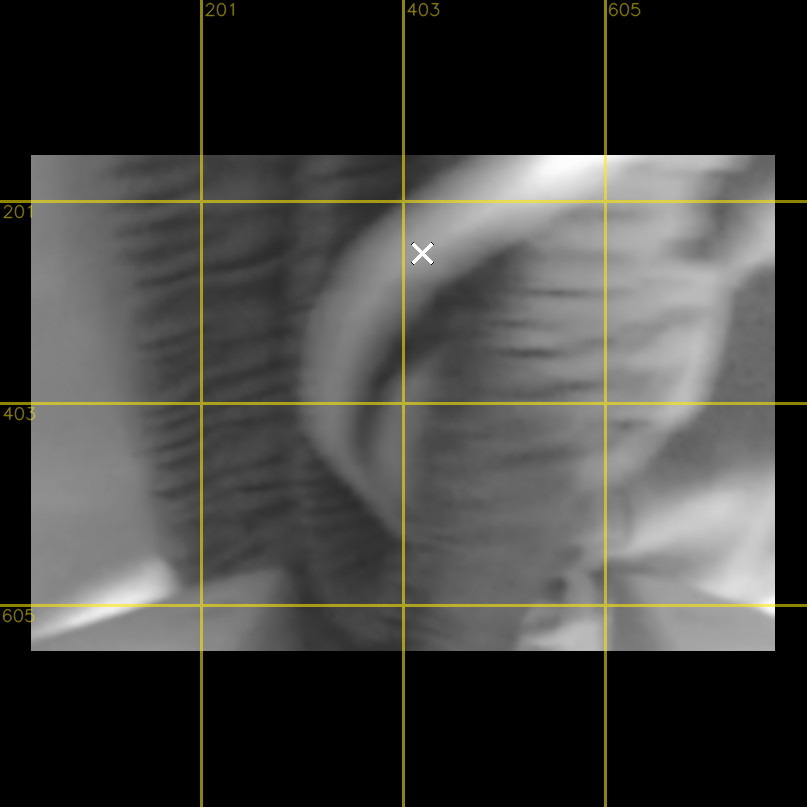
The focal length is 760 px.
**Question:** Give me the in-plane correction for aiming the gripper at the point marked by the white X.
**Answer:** The offset is 0.003 metres to the left and 0.045 metres up.

